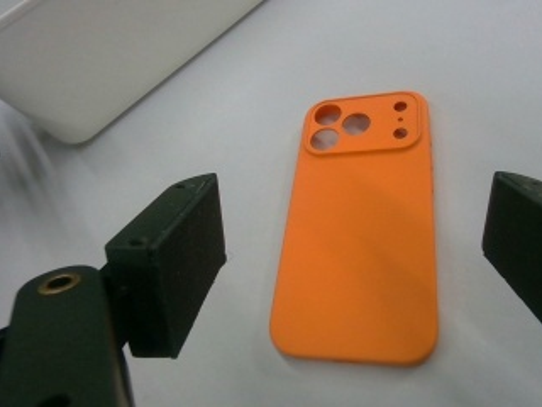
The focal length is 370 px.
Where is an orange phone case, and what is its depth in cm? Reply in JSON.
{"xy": [361, 229], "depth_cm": 18.0}
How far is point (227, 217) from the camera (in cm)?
21.9
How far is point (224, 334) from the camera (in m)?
0.181
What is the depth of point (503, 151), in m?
0.196
